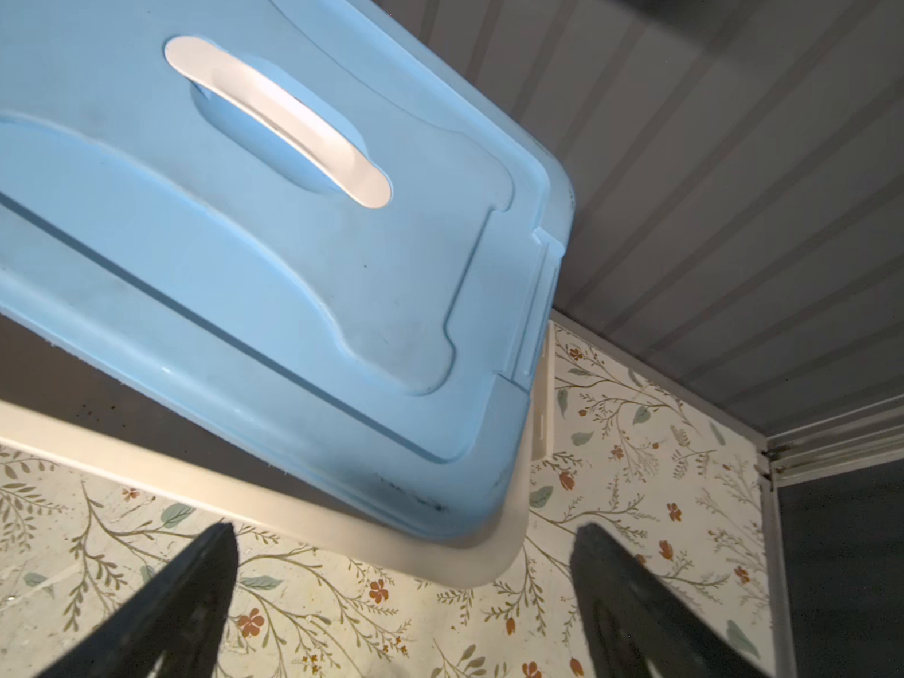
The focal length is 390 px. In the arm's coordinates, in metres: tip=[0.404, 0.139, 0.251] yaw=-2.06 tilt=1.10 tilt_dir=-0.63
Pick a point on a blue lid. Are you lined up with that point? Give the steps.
Blue lid: pixel (329, 323)
Spot straight below the gripper: (314, 593)
Gap right in the image ~ -0.023 m (measured parallel to the ground, though from here the point appears right of the landing spot)
Gap up in the image ~ 0.071 m
Image right, in the arm's axes = (cos(yaw), sin(yaw)) = (cos(-2.06), sin(-2.06)) = (-0.470, -0.883)
Image up, in the arm's axes = (-sin(yaw), cos(yaw)) = (0.883, -0.470)
Move = gap right * image right + gap up * image up = -0.023 * (-0.470, -0.883) + 0.071 * (0.883, -0.470) = (0.074, -0.013) m
New position = tip + move = (0.404, 0.139) + (0.074, -0.013) = (0.478, 0.126) m
Length of the move = sqrt(0.074**2 + (-0.013)**2) = 0.075 m
Lined up (within 0.02 m)? 0.075 >= 0.02, so no
